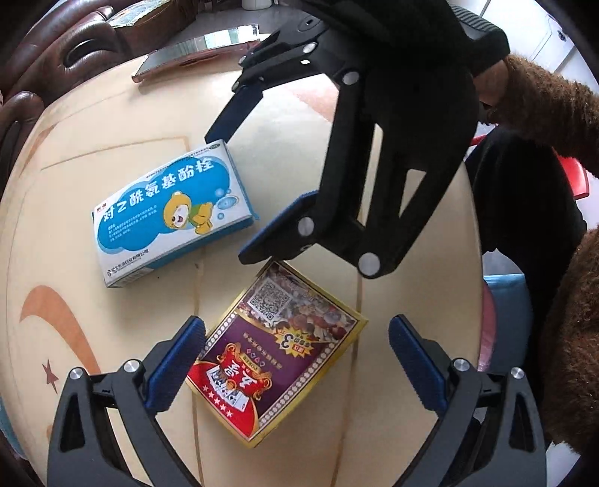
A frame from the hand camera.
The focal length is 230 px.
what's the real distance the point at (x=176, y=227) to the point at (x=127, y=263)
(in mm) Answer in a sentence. The Euclidean distance from the point at (x=176, y=227) to the point at (x=127, y=263) measures 42 mm.
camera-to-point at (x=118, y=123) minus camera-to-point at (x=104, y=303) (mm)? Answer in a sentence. The point at (x=118, y=123) is farther from the camera than the point at (x=104, y=303) by 37 mm.
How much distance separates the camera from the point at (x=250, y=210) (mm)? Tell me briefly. The depth at the point at (x=250, y=210) is 129 mm.
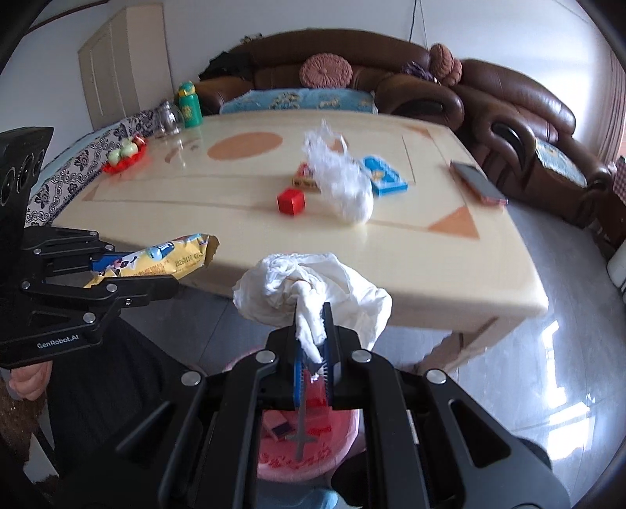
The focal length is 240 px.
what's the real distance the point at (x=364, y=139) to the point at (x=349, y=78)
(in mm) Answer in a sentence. The Euclidean distance from the point at (x=364, y=139) to the point at (x=349, y=78) measures 1153 mm.
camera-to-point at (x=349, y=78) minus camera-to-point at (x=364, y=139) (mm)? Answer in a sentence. The point at (x=349, y=78) is farther from the camera than the point at (x=364, y=139) by 738 mm.
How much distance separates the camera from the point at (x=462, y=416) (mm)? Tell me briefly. The depth at the point at (x=462, y=416) is 50 mm.
